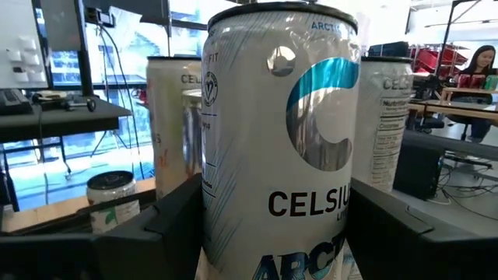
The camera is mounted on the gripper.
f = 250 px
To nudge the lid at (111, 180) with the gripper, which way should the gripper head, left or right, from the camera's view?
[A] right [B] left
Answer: [B] left
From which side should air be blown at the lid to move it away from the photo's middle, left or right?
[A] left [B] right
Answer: [B] right
